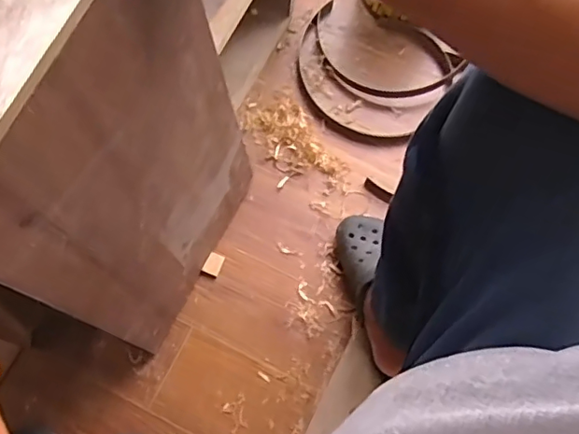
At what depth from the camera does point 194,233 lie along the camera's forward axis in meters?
0.782

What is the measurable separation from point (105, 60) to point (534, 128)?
34.8cm

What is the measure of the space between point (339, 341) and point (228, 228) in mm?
262

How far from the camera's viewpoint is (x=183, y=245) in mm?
765

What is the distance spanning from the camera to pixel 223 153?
0.763 metres

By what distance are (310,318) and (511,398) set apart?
1.810 feet

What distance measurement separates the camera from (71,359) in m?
0.821

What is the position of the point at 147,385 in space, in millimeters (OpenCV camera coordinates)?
(-226, 268, 813)

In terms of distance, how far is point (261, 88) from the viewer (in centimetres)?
99.8

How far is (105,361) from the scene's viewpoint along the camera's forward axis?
0.818m

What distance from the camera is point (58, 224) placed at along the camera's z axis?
18.66 inches

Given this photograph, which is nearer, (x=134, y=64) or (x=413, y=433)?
(x=413, y=433)

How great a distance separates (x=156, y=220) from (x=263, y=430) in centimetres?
37.3

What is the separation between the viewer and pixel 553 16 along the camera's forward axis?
363 mm

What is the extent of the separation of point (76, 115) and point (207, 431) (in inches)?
21.63

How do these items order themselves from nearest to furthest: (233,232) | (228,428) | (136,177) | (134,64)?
(134,64), (136,177), (228,428), (233,232)

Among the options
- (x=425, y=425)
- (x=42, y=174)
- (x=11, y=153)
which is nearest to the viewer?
(x=425, y=425)

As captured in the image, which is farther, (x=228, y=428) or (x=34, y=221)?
(x=228, y=428)

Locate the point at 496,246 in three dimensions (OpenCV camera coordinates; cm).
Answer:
(16.8, 2.8, 46.8)

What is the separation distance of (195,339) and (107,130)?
452 millimetres

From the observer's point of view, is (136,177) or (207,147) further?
(207,147)

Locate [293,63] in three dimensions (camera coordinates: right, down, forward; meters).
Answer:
(0.001, -0.267, 1.004)

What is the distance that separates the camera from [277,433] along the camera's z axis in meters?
0.798
